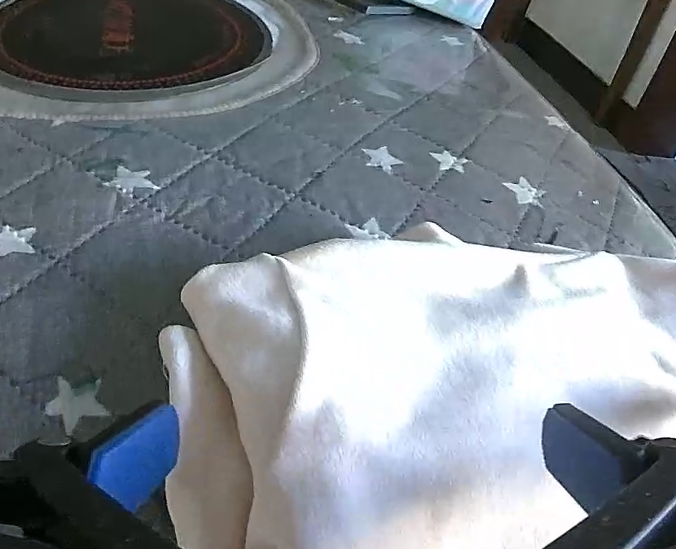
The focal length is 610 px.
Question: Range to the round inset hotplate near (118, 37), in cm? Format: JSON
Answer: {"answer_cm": 40.1}

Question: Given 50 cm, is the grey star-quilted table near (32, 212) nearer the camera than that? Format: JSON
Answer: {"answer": true}

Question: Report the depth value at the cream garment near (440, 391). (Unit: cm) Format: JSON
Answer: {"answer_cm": 19.9}

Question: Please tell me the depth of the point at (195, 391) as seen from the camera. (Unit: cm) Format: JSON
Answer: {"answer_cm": 18.8}

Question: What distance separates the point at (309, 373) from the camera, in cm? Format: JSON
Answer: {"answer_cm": 18.7}

